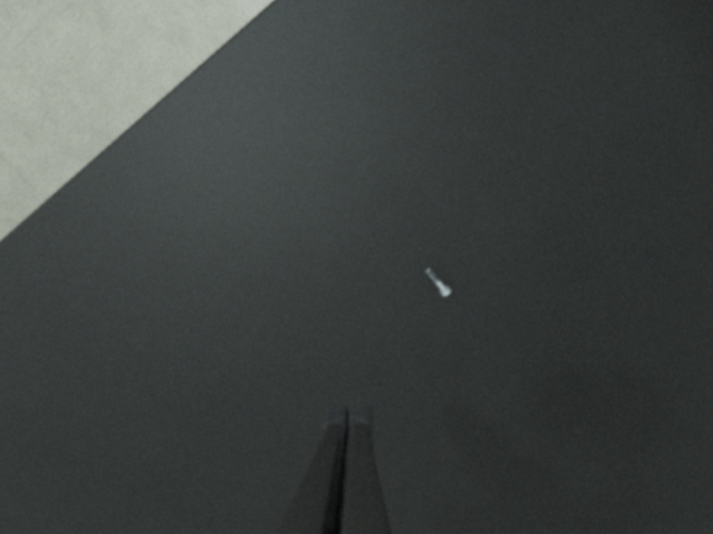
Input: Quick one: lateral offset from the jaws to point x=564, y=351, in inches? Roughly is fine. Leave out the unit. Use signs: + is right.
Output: +5
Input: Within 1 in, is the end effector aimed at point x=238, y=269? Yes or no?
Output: no
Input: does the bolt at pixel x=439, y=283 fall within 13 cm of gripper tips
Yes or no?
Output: yes
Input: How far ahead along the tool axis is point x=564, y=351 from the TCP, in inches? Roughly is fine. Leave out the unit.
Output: 3
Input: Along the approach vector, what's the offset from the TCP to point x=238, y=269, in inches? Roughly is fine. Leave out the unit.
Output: 4
